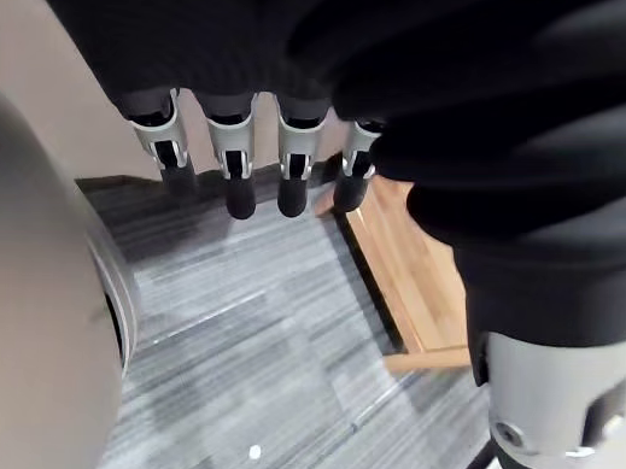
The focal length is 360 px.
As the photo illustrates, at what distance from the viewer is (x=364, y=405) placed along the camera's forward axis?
806mm

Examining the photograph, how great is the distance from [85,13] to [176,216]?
25.98 inches

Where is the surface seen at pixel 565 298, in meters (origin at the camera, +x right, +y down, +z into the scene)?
(0.043, 0.011, 0.062)

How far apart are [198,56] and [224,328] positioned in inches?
26.00

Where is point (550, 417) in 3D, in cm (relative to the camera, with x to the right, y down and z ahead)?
(5.3, 4.1, 7.9)

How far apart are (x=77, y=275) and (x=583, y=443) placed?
0.682 feet

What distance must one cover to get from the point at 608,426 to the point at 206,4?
0.372 feet

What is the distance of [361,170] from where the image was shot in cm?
15.3

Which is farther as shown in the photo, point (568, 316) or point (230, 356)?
point (230, 356)

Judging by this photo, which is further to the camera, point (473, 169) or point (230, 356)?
point (230, 356)

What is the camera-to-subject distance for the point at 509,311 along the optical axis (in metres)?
0.070

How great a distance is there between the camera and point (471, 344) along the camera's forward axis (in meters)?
0.090

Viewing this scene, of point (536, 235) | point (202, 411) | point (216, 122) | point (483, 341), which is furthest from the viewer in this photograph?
point (202, 411)

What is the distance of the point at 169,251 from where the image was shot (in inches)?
26.39

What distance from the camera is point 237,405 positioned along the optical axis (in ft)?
2.141

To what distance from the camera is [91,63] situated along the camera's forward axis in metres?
0.089

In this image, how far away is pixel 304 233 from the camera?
0.847 metres

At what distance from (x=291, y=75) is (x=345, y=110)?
0.014 metres

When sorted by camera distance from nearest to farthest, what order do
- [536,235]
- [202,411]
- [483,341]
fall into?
[536,235], [483,341], [202,411]

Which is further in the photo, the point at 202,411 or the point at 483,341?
the point at 202,411

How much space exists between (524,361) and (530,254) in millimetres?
32

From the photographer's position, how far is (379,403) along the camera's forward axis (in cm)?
83.1

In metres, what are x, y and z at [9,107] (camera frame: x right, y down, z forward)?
(-0.145, -0.060, 0.177)
